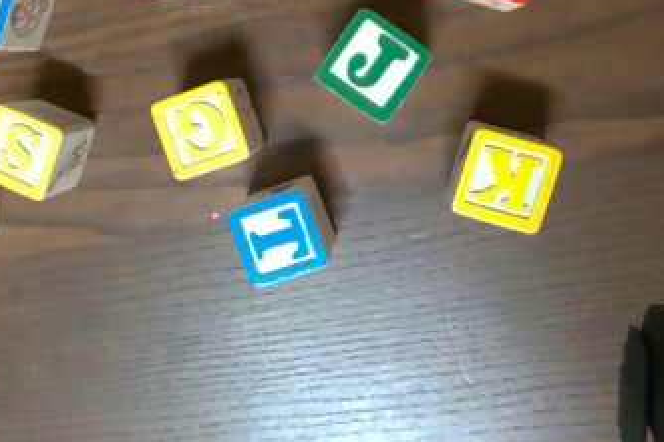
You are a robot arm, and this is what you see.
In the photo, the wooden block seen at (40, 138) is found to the left of the gripper.
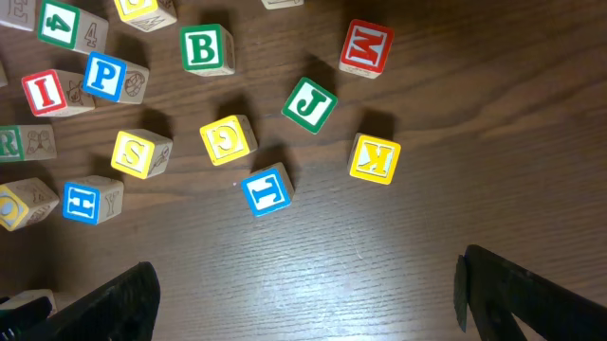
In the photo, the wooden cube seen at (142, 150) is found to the left of the gripper.
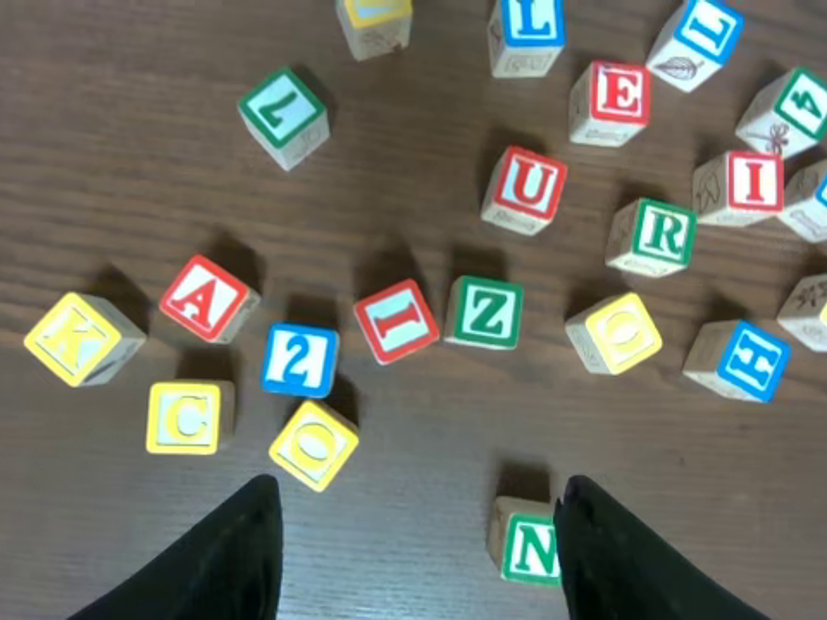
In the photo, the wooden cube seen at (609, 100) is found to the right of the gripper.
